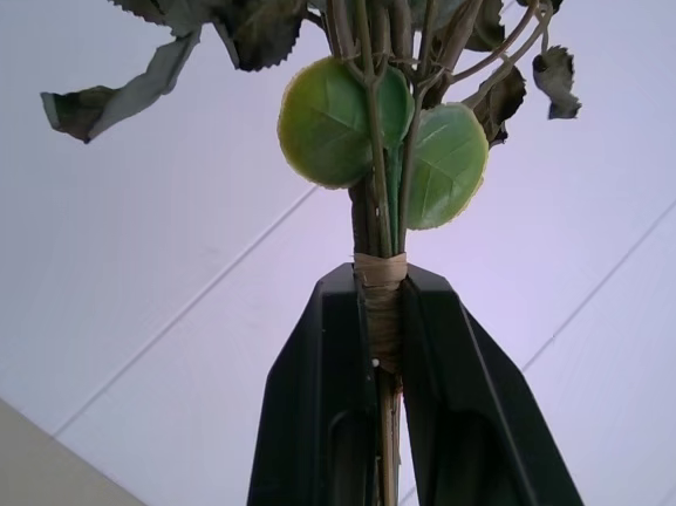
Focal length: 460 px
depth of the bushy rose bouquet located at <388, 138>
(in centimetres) 9.1 centimetres.
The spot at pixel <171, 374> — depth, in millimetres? 529 millimetres.
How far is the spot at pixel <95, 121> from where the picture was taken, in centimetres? 9.1 centimetres.
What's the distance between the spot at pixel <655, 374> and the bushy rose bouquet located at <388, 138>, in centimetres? 73.5 centimetres.
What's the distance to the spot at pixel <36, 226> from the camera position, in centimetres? 46.4 centimetres.
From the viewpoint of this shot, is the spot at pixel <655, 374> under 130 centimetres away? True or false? True.
